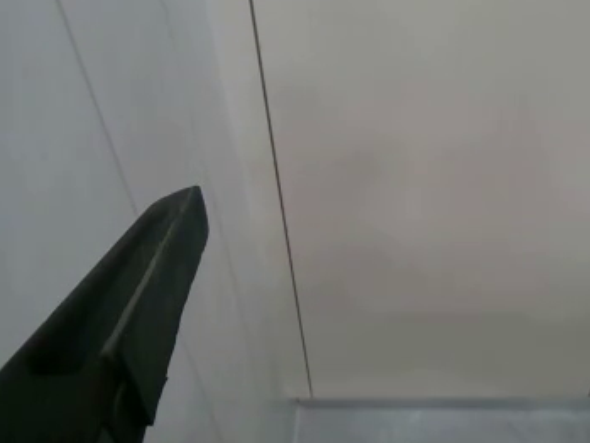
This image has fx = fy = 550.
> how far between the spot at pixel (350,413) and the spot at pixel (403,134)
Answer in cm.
53.2
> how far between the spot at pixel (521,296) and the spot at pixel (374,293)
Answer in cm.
17.1
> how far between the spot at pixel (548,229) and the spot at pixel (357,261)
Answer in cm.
20.2
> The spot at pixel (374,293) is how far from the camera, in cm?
61.7
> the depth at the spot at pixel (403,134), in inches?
18.9
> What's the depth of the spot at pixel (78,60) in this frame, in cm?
25.6
